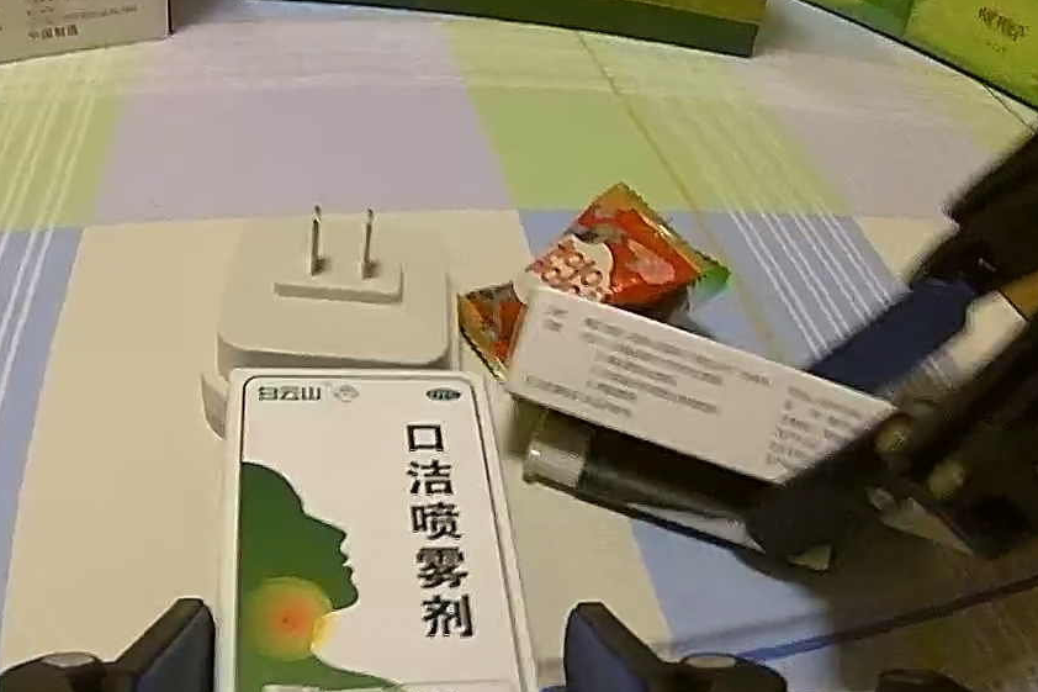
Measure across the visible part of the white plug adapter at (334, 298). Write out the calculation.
Physical span ~ 5.9 cm
Edges: (218, 322), (448, 276)
Span in the image = sqrt((448 - 218)**2 + (322 - 276)**2) = 235 px
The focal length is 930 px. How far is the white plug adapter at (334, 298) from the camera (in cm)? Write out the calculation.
Depth = focal length * physical span / span in the image = 930 * 5.9 / 235 = 23.3 cm
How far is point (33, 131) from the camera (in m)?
0.324
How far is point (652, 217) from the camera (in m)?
0.259
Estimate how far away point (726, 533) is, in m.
0.210
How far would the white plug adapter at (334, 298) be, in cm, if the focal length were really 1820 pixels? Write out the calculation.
Depth = focal length * physical span / span in the image = 1820 * 5.9 / 235 = 45.7 cm
